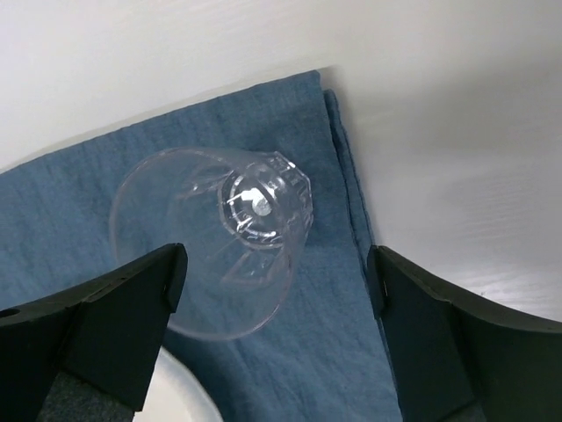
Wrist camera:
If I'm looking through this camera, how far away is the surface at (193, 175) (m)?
0.222
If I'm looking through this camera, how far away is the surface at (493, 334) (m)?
0.061
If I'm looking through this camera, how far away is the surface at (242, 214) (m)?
0.218
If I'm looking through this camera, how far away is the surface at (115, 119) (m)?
0.237
